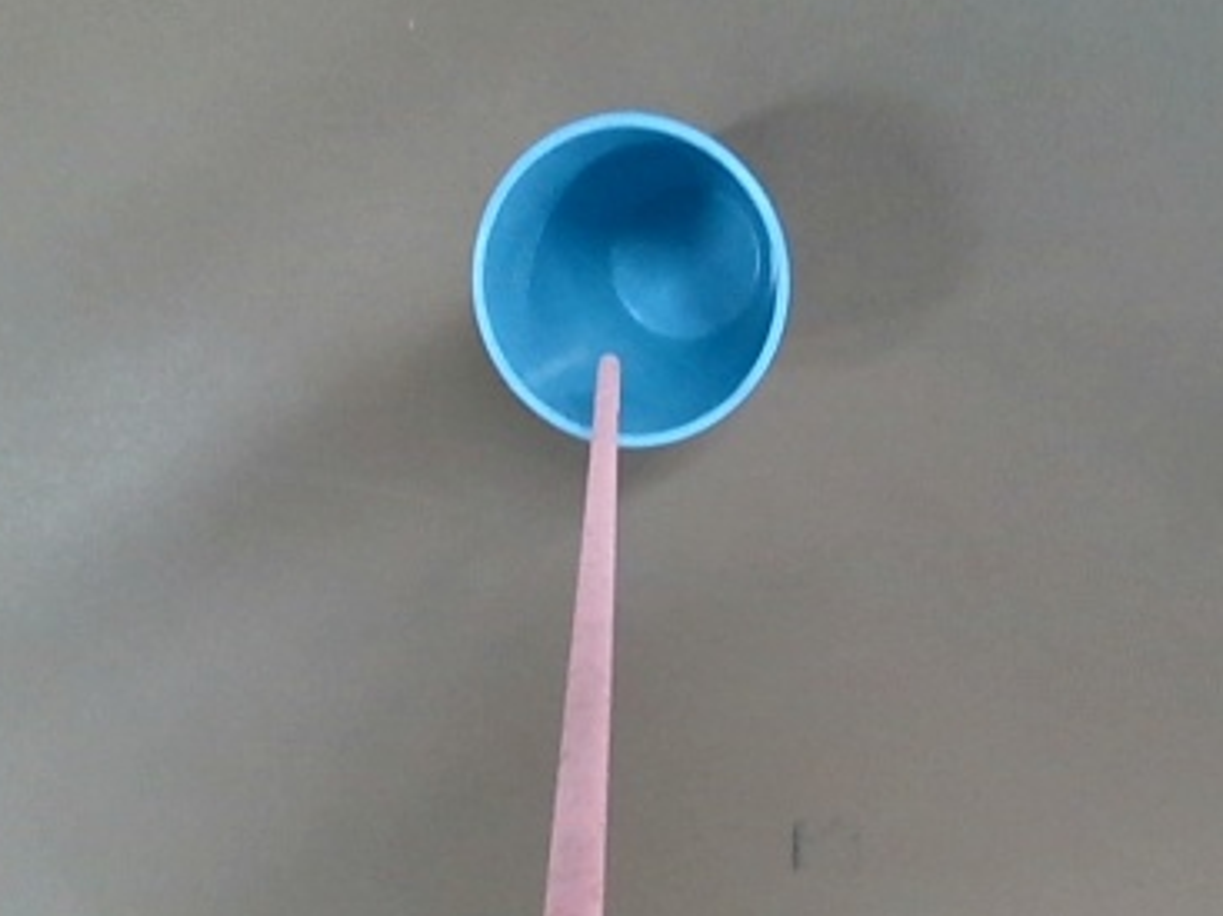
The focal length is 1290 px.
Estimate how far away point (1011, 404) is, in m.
0.405
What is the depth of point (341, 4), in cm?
40.0
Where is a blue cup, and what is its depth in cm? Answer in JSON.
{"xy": [631, 244], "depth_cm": 38.5}
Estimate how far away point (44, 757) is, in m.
0.505
